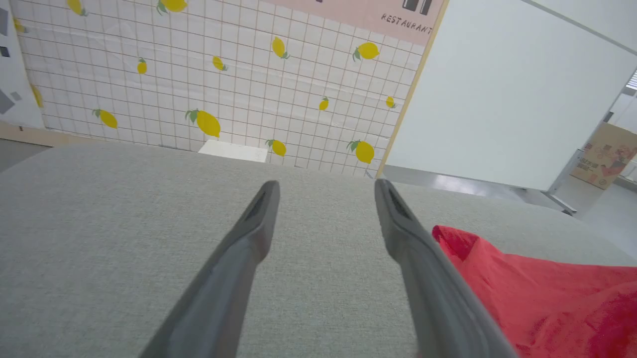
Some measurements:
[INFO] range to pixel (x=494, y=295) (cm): 23.8
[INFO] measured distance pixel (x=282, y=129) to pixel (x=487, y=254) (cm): 73.6
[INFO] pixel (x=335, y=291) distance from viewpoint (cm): 22.5
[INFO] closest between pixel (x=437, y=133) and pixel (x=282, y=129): pixel (x=282, y=129)
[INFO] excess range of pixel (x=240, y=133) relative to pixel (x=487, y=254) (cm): 60.6
